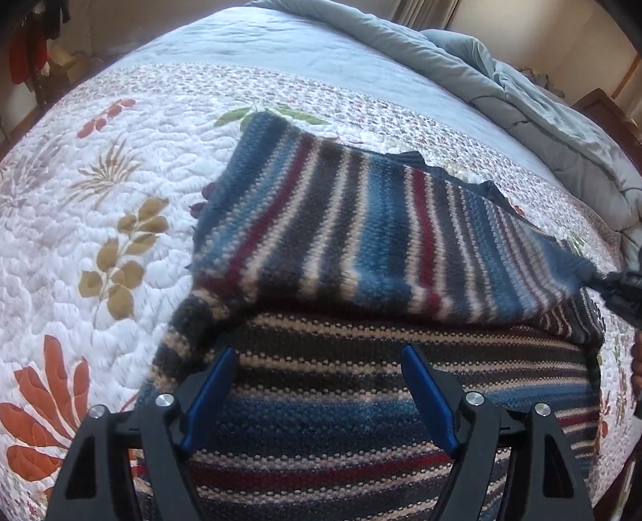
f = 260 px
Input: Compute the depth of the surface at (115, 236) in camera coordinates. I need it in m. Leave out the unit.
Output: 0.15
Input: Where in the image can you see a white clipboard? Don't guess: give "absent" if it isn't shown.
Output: absent
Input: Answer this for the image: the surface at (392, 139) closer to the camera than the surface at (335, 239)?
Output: no
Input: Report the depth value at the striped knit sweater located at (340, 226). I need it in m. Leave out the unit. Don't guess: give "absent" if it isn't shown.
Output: 0.17
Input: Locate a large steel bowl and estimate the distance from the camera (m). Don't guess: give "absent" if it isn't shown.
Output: absent
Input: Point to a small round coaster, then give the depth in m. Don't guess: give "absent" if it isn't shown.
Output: absent
